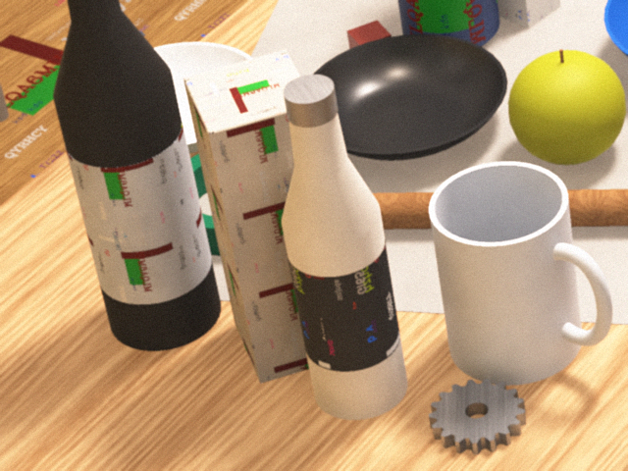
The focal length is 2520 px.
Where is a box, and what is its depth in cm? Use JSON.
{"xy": [251, 201], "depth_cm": 153.7}
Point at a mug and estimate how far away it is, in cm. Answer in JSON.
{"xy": [513, 282], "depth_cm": 153.4}
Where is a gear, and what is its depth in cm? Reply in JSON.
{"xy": [483, 429], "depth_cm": 154.1}
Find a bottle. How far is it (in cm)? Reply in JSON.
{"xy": [339, 264], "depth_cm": 150.5}
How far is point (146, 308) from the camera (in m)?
1.640
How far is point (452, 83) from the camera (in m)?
1.847
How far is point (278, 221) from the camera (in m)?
1.551
